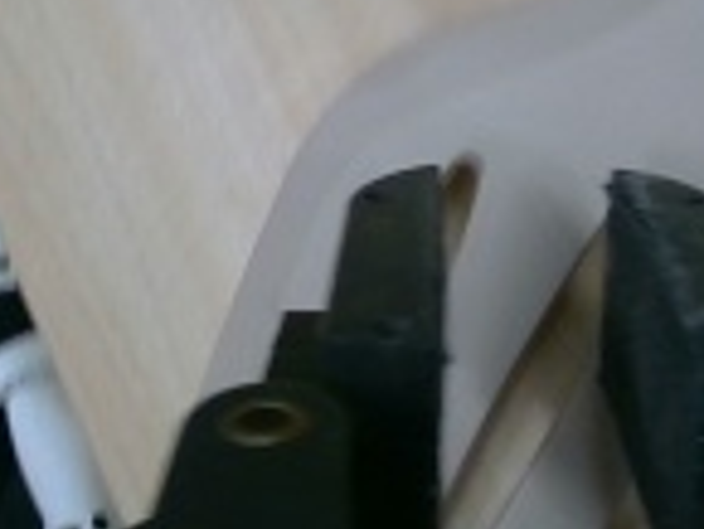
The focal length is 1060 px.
> Give me the depth of the point at (507, 521).
about 4.4 inches
> Please compute the straight-line distance between the point at (696, 235) and the point at (696, 313).
about 0.5 inches
> What's the distance to the point at (696, 235) from the camera position?
about 3.5 inches
> what is distance of the point at (696, 313) to the camera
about 3.0 inches
> Does the point at (80, 186) sit beyond the 4 inches mark from the camera?
yes
> What's the spatial distance between the point at (507, 521) and the point at (80, 186)?
about 3.1 inches
> Could you estimate how far the point at (599, 148) is from the camera?
about 4.9 inches
